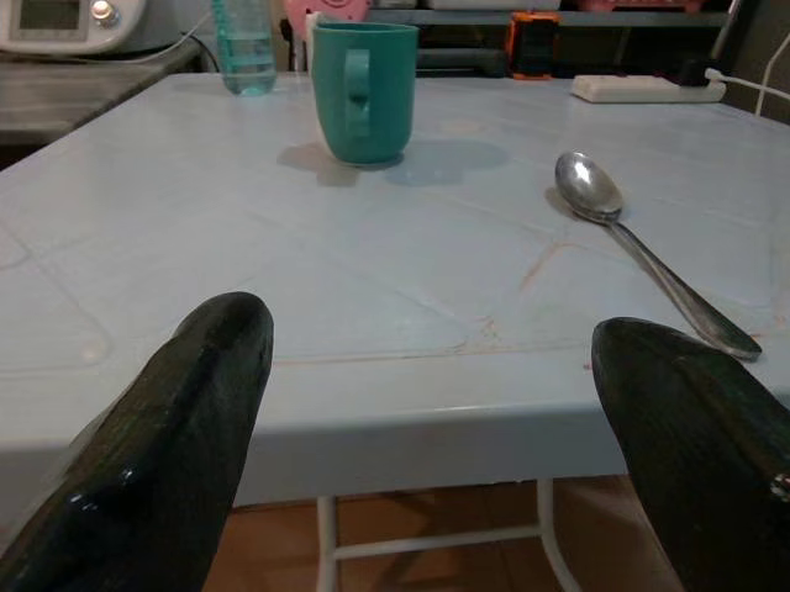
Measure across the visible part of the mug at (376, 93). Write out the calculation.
True size: about 7.3 cm
Endpoints: (313, 90), (414, 96)
Apparent size = sqrt((414 - 313)^2 + (96 - 90)^2) = 101 px
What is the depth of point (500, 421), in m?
0.177
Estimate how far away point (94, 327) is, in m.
0.207
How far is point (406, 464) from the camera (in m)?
0.182
